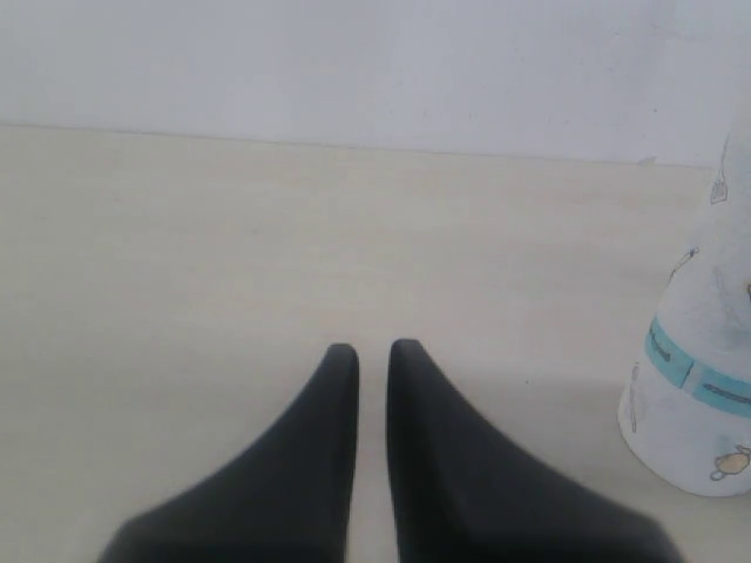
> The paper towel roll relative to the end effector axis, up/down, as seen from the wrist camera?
You need 110 millimetres down.
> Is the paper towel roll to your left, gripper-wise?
No.
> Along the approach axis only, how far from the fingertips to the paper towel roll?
152 millimetres more.
